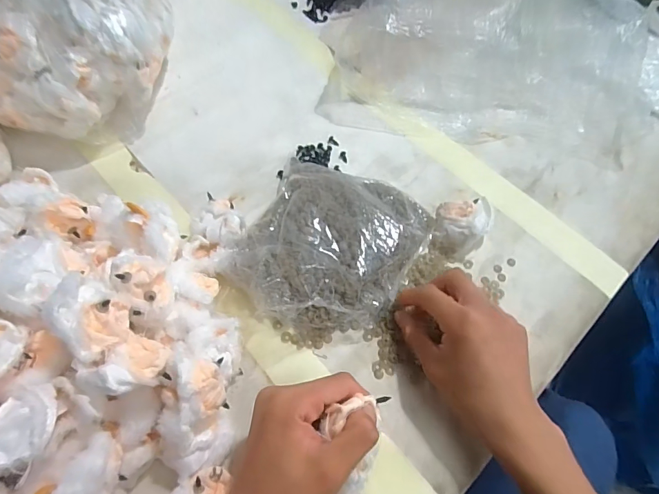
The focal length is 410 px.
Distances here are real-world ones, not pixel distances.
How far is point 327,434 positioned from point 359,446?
0.027m

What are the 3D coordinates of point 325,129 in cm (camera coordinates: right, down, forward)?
(-0.5, -15.0, 51.9)

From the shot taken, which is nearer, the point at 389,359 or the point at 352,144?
the point at 389,359

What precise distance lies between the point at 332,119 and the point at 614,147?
356 millimetres

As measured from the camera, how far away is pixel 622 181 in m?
0.485

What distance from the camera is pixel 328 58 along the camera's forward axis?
581 mm

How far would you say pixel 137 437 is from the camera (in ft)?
0.971

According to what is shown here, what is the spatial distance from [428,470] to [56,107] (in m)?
0.492

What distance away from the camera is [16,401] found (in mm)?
256

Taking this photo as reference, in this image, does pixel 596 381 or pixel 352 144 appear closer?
pixel 352 144

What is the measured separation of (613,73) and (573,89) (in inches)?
2.28

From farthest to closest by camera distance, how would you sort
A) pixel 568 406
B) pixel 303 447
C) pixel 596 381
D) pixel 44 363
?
pixel 596 381, pixel 568 406, pixel 44 363, pixel 303 447

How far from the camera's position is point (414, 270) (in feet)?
1.364

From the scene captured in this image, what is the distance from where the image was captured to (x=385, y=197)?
0.434 metres

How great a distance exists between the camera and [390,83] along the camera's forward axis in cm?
54.0

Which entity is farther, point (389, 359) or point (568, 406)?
point (568, 406)

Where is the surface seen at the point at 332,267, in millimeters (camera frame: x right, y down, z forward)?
(3, 19, 382)

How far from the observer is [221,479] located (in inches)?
11.93

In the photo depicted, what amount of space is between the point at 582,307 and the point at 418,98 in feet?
1.060

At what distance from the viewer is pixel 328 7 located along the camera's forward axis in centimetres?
62.9

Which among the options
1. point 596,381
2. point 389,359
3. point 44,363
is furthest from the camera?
point 596,381

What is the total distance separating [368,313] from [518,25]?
16.74 inches

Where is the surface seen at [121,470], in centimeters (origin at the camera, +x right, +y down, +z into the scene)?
(-14.8, 15.9, 29.0)
